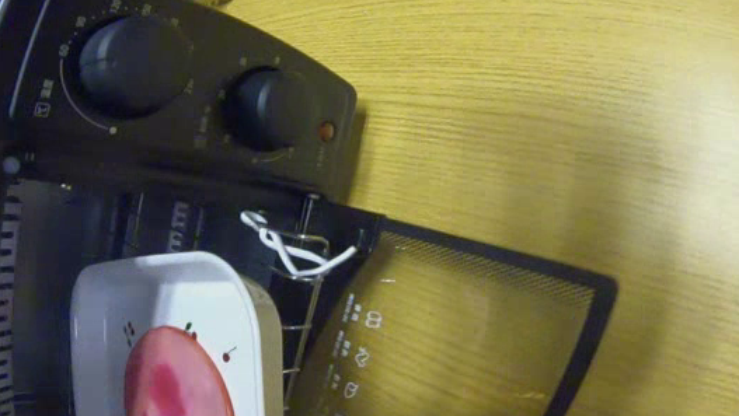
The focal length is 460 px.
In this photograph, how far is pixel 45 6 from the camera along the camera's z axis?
103 millimetres

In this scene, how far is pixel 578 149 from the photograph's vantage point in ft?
0.67

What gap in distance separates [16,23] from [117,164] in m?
0.07

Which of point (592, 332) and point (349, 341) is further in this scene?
point (349, 341)

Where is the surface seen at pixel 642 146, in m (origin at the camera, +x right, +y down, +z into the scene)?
(0.132, -0.037, 0.190)

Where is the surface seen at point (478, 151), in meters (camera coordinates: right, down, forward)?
(0.056, -0.033, 0.227)

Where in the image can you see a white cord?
(292, 258)

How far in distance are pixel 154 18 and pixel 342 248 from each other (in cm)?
14.1

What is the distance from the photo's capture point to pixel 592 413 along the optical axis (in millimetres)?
178

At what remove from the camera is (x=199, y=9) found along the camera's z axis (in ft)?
0.49

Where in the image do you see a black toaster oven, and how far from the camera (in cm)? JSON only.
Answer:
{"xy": [190, 102], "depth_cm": 15.2}

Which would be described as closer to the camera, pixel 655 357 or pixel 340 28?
pixel 655 357

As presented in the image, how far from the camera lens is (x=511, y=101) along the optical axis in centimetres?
22.3

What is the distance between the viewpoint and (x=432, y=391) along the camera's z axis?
214mm

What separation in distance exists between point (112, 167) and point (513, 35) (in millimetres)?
209

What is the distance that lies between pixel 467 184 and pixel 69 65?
183mm

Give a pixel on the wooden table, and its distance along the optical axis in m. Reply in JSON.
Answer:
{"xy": [626, 87], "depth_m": 0.196}

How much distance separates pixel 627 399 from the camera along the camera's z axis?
172mm

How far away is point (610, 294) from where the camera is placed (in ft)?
0.61

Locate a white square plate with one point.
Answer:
(150, 299)

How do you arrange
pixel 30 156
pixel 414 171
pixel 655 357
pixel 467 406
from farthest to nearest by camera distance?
pixel 414 171
pixel 467 406
pixel 655 357
pixel 30 156
